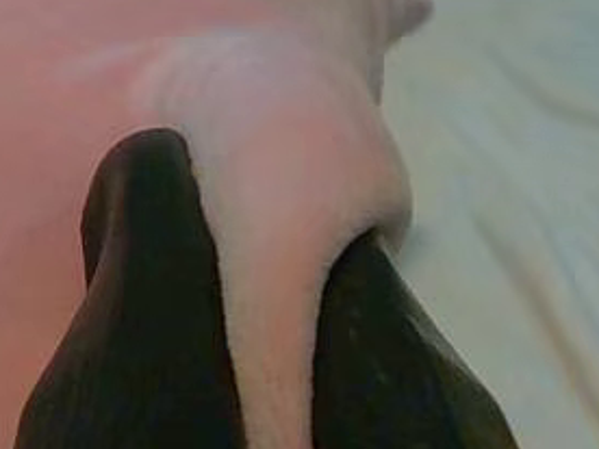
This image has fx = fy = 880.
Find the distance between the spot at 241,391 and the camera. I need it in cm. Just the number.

6.4

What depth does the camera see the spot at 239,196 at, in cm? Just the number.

7.5

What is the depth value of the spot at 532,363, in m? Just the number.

0.400

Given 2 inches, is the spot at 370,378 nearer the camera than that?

no

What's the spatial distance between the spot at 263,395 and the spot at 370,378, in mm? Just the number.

7

